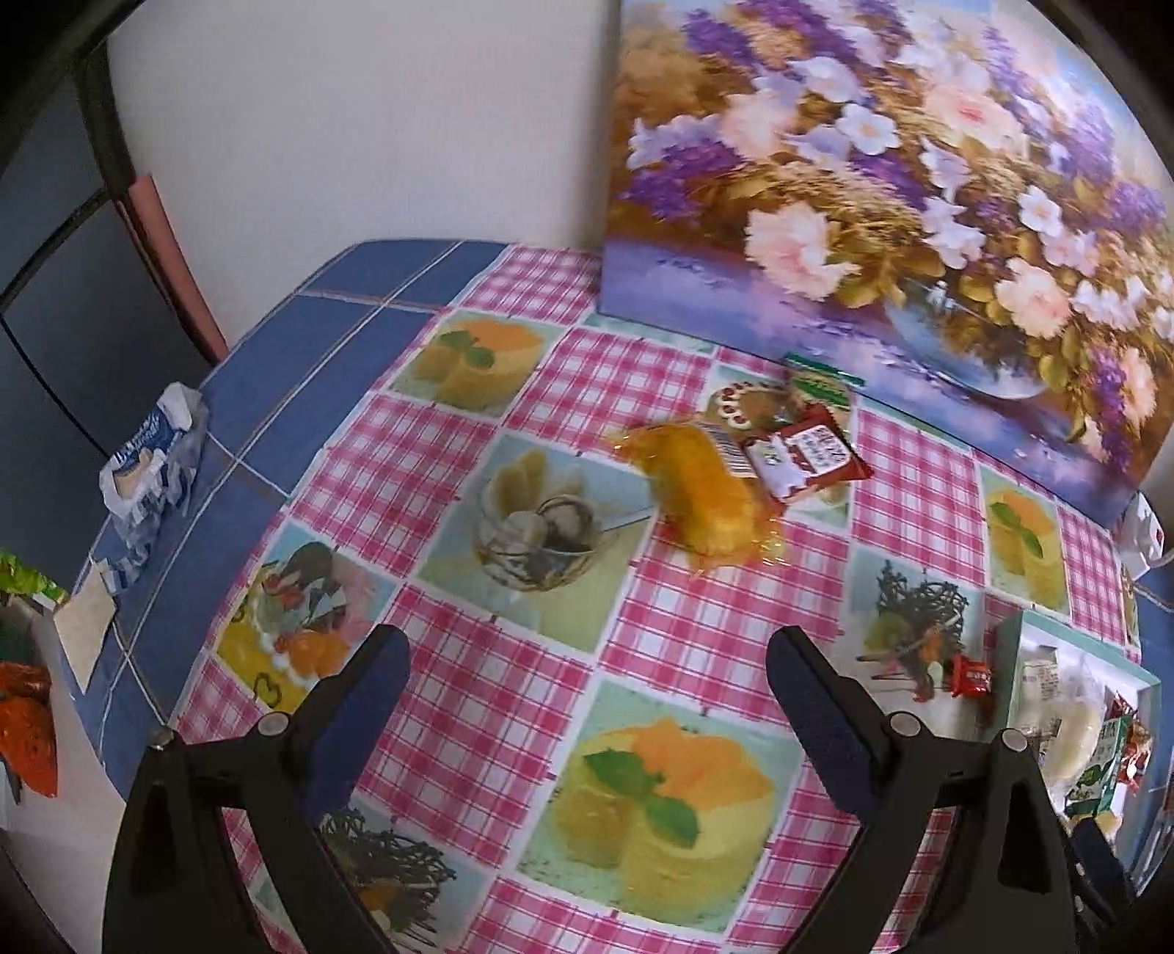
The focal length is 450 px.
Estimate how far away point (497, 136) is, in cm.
36.9
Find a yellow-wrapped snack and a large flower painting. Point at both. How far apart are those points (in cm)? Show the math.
Yellow-wrapped snack: pixel (723, 518), depth ≈ 22.3 cm
Large flower painting: pixel (907, 266), depth ≈ 23.1 cm
Gap across the image ≈ 24.4 cm
Depth gap = 23.1 − 22.3 = 0.8 cm
Total distance = √(gap across the image² + depth gap²) = √(24.4² + 0.8²) = 24.4 cm
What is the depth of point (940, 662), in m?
0.203
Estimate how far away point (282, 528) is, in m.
0.279
